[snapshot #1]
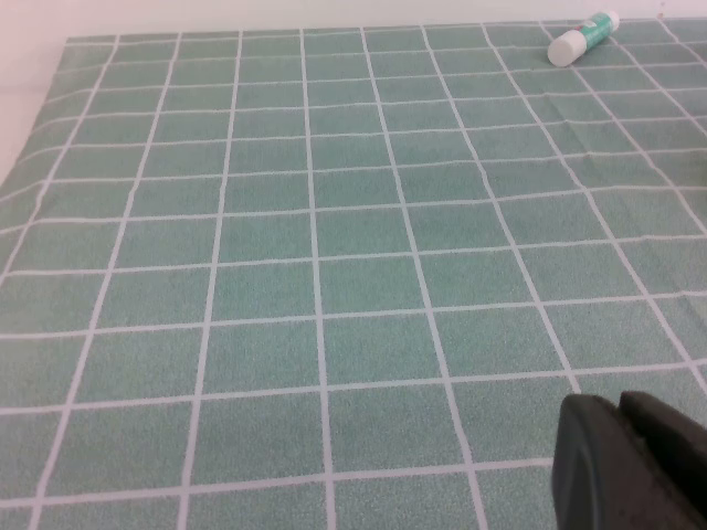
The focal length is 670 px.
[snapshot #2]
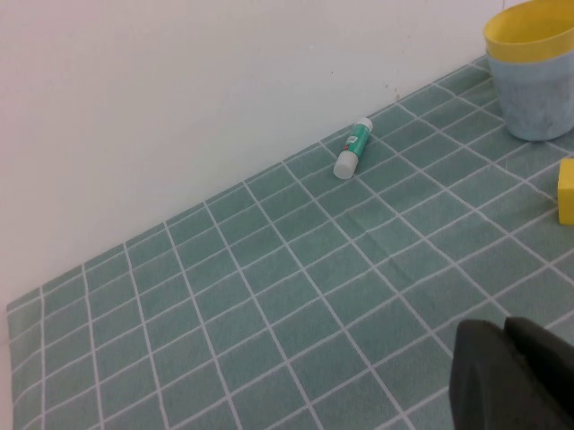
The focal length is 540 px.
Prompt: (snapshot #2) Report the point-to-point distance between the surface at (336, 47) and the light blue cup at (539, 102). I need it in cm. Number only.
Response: 21.3

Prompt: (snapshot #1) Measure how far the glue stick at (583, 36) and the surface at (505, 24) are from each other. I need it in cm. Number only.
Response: 8.6

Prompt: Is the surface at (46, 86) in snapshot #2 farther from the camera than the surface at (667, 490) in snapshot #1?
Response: Yes.

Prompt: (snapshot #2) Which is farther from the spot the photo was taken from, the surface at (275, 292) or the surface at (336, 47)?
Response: surface at (336, 47)

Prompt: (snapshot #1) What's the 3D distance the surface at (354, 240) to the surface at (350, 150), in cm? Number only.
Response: 9.1

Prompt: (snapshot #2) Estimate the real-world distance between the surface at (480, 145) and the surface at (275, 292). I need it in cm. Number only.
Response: 23.9

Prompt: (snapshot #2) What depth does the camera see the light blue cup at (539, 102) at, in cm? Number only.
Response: 46.5

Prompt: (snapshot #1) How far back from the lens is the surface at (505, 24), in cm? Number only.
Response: 56.0

